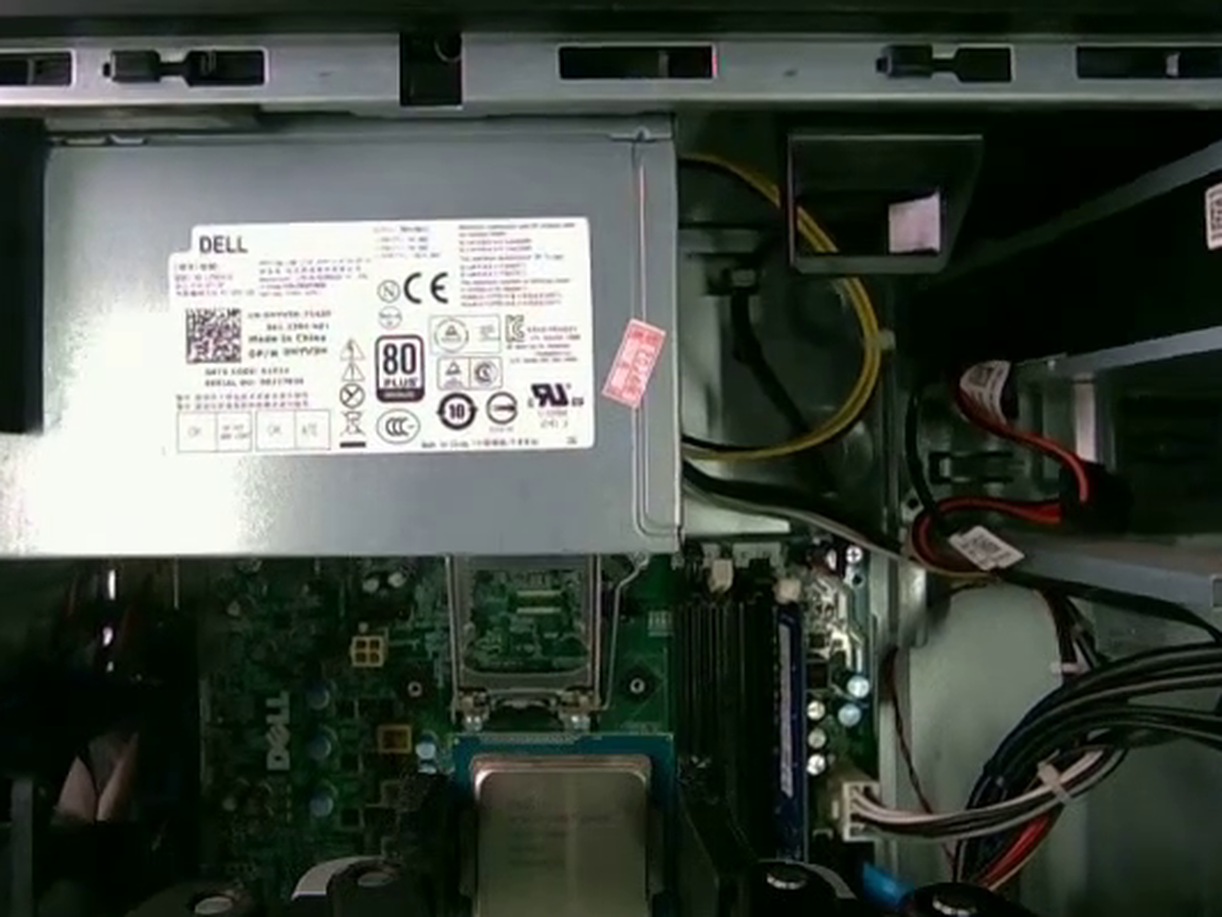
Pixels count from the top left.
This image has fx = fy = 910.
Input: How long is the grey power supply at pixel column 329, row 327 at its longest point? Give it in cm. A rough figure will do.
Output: 12 centimetres
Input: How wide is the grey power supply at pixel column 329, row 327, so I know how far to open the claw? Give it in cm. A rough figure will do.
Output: 8 centimetres
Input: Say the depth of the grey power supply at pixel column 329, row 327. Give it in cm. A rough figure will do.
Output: 17 centimetres
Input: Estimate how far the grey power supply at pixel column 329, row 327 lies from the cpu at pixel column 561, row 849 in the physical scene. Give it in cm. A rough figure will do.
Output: 10 centimetres
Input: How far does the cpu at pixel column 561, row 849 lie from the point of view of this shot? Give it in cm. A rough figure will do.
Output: 15 centimetres
